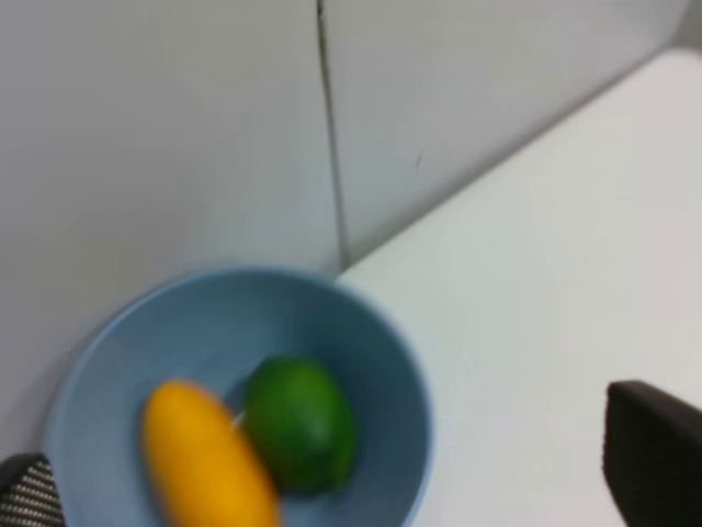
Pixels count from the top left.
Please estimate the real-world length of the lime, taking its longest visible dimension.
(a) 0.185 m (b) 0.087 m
(b)
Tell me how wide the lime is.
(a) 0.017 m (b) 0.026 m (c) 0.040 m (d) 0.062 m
(d)
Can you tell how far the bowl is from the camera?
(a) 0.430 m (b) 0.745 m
(a)
